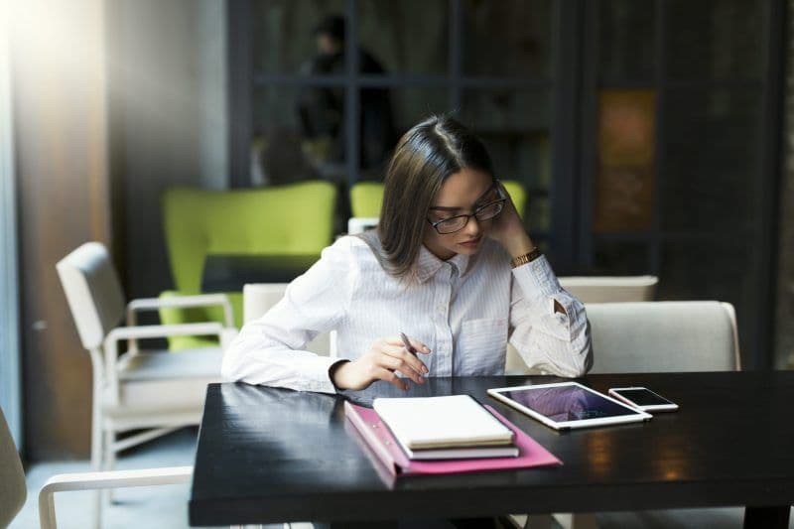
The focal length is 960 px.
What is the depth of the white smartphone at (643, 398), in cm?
168.8
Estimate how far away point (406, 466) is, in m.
1.34
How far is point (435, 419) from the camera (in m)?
1.41
